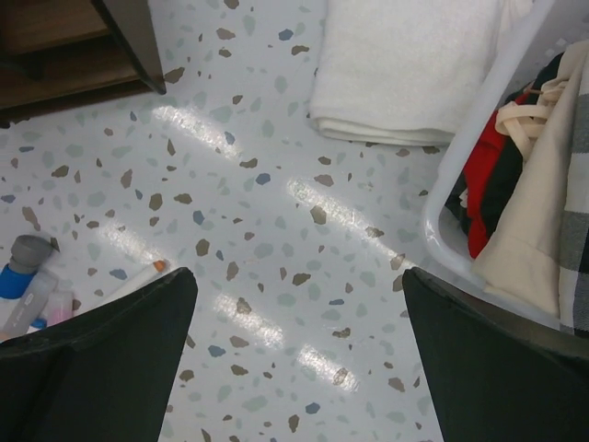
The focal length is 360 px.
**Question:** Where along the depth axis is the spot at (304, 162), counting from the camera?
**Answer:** 39 centimeters

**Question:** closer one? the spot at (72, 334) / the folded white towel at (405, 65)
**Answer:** the spot at (72, 334)

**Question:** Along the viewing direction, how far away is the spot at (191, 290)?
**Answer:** 14 centimeters

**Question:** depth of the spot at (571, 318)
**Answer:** 25 centimeters

